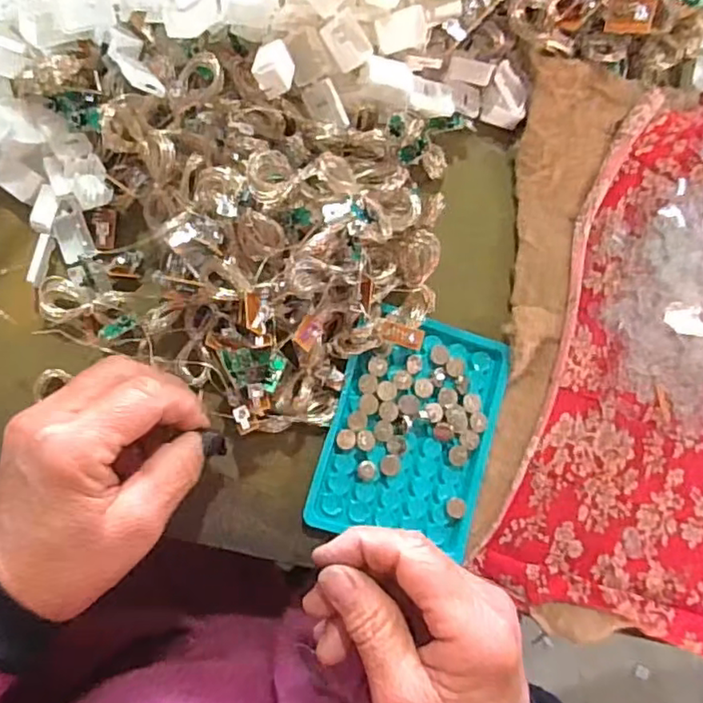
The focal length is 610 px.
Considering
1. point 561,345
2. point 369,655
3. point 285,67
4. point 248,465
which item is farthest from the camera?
point 561,345

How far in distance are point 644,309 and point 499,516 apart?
15.5 cm

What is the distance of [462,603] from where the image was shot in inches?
10.36

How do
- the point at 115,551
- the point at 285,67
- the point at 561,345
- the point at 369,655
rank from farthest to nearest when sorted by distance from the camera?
1. the point at 561,345
2. the point at 285,67
3. the point at 369,655
4. the point at 115,551

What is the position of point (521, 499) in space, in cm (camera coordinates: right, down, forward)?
(9.4, 8.4, 36.7)

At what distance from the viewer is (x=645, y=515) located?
0.39 m

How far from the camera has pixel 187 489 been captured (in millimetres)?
277

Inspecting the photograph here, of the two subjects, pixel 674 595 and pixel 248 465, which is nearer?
pixel 248 465

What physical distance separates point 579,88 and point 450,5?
3.95 inches

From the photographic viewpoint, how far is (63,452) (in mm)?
229

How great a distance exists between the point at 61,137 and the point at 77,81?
3.0 cm

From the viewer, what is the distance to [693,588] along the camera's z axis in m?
0.39

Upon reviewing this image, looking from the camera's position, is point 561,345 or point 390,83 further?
point 561,345

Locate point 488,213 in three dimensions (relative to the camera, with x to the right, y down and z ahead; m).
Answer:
(0.082, -0.086, 0.396)

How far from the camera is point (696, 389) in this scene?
40.2 centimetres

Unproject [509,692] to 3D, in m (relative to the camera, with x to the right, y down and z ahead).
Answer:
(0.061, 0.136, 0.257)

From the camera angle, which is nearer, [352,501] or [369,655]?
[369,655]

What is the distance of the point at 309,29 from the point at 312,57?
0.042 ft

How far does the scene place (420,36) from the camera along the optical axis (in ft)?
1.05

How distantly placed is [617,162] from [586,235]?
0.04 meters

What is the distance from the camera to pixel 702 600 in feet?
1.29

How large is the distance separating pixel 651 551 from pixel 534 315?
0.15 metres

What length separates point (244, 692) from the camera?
1.020 feet
